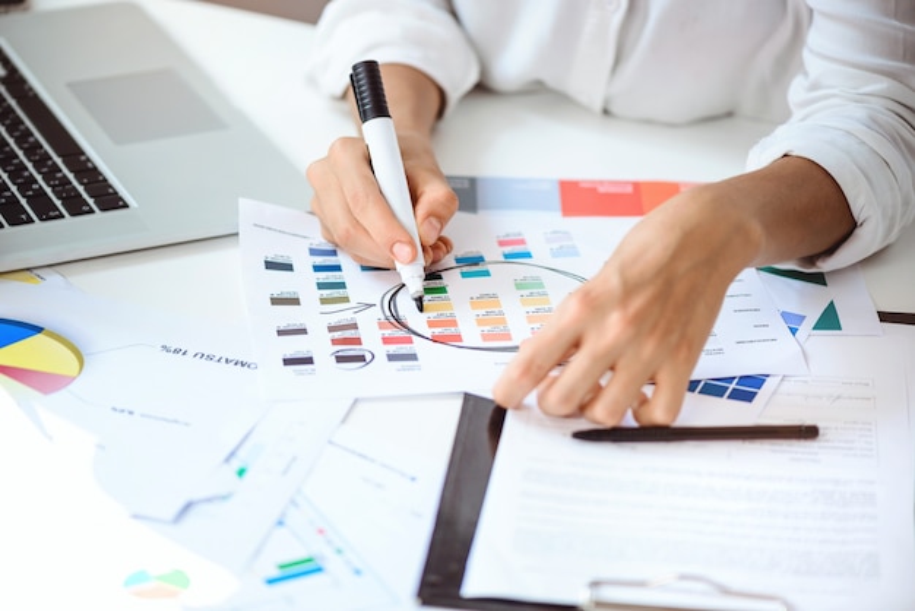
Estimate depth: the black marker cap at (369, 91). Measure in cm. around 97.7 cm
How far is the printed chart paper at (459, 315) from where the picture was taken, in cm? around 94.4 cm
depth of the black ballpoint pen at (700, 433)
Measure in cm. around 85.5 cm
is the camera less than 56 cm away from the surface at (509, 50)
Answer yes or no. no
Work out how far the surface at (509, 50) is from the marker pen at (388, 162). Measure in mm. around 234 mm
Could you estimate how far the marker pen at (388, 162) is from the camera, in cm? around 97.3 cm
